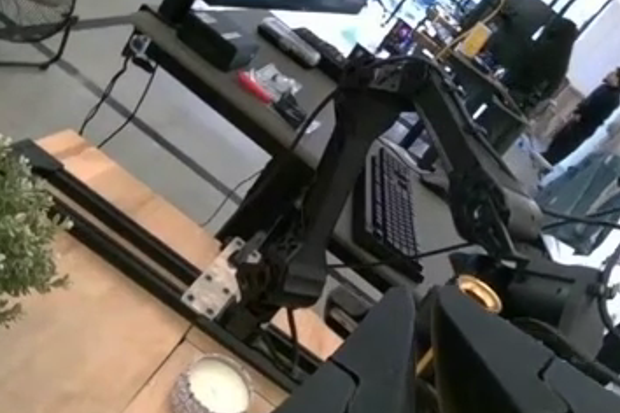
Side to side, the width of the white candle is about 2 in.
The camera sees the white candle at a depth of 18 in.
